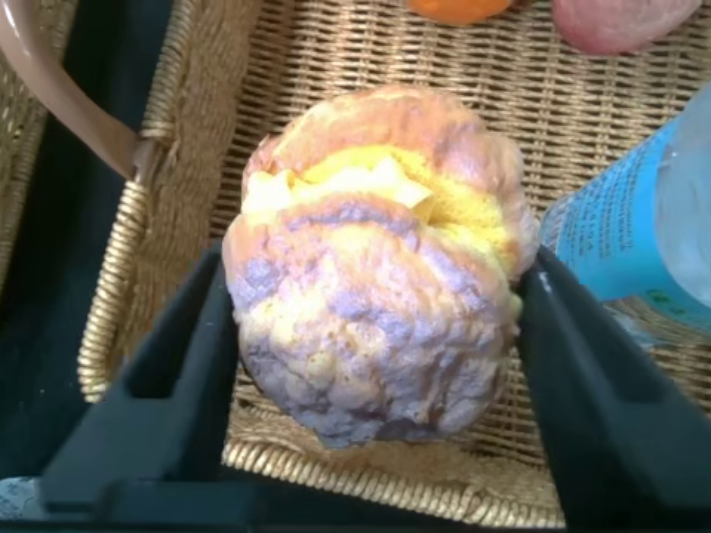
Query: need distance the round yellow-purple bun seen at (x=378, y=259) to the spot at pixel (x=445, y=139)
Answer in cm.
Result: Approximately 2.7 cm.
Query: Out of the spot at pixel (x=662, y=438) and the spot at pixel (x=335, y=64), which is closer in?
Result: The spot at pixel (x=662, y=438).
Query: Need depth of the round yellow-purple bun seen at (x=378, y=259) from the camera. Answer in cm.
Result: Approximately 8.2 cm.
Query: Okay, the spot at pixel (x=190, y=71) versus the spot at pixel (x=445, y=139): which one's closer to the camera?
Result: The spot at pixel (x=445, y=139).
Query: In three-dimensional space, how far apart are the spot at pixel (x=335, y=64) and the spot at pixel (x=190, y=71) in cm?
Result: Approximately 8.1 cm.
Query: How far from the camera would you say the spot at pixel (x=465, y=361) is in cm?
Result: Approximately 8.7 cm.
